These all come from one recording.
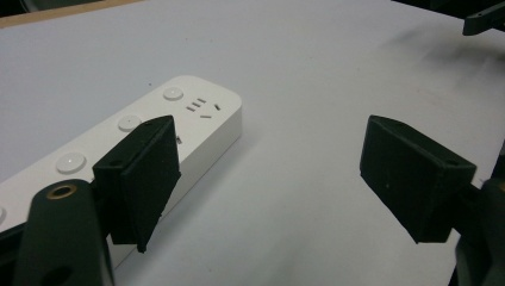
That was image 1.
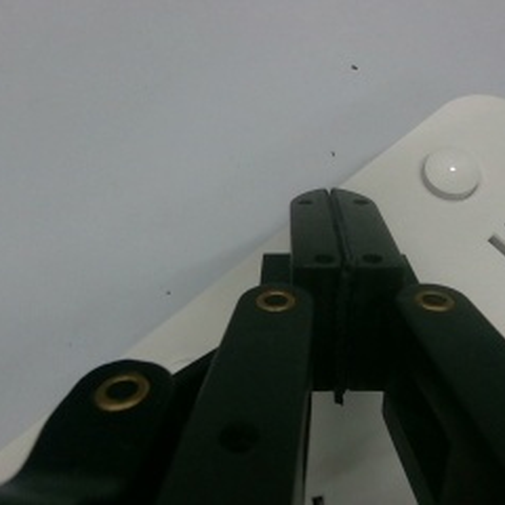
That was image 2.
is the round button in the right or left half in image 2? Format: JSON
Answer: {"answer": "right"}
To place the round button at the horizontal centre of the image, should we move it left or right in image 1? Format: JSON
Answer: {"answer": "right"}
